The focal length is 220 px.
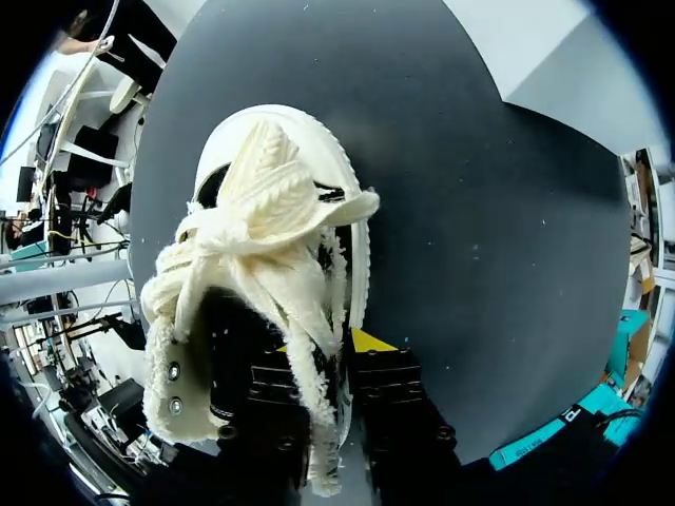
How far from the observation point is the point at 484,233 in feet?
0.42

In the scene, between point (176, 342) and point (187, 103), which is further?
point (187, 103)

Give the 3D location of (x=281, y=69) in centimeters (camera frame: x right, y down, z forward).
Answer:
(-4.8, -15.1, 13.5)

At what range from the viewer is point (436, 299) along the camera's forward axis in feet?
0.44

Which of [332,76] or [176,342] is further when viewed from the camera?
[332,76]

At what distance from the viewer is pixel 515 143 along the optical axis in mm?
120

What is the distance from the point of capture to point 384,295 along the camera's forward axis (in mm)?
138

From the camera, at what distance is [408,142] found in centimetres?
13.0

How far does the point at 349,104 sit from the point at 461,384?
0.23 meters

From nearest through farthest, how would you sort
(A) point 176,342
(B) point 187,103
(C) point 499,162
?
(A) point 176,342
(C) point 499,162
(B) point 187,103

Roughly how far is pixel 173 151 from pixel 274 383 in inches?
8.15

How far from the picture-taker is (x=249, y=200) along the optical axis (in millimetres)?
64

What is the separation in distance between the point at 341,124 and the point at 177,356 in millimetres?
158

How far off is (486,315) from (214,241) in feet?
0.56

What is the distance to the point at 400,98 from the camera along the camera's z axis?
0.13 meters

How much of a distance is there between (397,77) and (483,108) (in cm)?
7.3

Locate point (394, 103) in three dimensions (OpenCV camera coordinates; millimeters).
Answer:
(39, -104, 129)

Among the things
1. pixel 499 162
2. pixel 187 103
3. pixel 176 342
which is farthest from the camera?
pixel 187 103

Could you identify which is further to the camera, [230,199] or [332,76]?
[332,76]

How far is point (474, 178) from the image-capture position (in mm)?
127

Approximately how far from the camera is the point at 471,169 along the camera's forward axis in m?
0.13

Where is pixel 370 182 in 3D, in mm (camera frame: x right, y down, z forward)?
(20, -43, 135)

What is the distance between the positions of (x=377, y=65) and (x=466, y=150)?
0.312 feet
